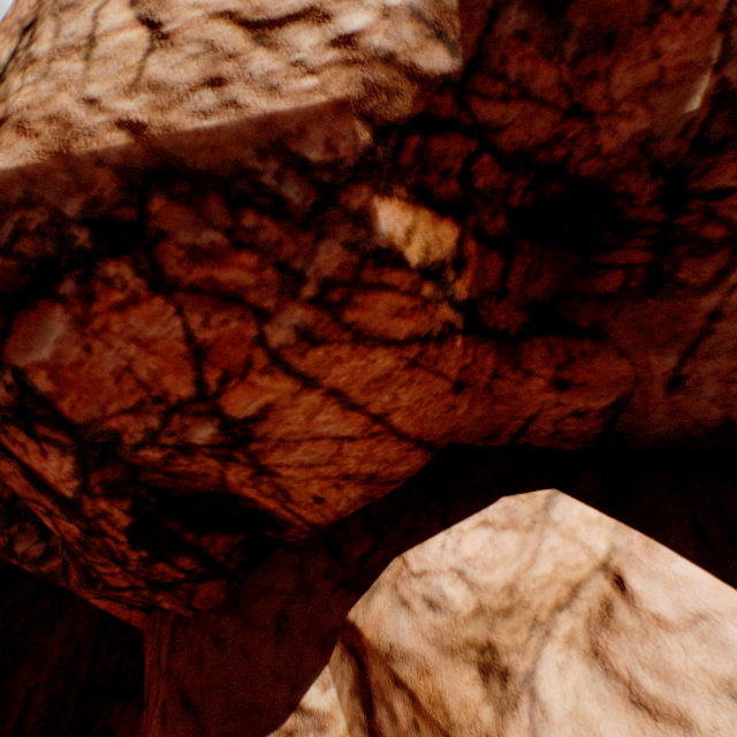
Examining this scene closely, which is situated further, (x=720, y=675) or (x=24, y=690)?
(x=24, y=690)

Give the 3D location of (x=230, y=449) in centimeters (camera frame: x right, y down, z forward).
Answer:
(-147, 87, 393)

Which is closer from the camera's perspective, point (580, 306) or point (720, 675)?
point (720, 675)

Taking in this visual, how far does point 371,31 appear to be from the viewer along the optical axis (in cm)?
304

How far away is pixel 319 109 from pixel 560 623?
4.58m

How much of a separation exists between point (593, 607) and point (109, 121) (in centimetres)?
561

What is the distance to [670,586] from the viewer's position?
9.40 ft

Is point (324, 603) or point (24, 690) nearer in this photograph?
point (324, 603)

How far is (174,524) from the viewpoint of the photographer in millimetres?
4656

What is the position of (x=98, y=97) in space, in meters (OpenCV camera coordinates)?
(-2.35, -2.36, 3.20)

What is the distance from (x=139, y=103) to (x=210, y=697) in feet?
21.4

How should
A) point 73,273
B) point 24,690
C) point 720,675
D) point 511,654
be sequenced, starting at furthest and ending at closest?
point 24,690 > point 73,273 > point 511,654 > point 720,675

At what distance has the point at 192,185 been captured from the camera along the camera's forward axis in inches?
123

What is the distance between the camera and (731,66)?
3293 mm

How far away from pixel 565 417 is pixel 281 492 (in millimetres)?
3509

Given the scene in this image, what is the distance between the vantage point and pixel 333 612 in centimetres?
426

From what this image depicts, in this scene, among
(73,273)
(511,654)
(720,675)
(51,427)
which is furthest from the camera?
(51,427)

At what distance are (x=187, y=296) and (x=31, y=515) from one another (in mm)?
6358

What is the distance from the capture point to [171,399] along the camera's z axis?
3.65 metres

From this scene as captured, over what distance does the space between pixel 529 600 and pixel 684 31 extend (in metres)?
5.28

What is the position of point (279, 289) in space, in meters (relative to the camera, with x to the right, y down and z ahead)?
(-0.81, -0.71, 3.33)

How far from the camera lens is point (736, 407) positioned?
12.4 feet

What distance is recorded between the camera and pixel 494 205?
370cm
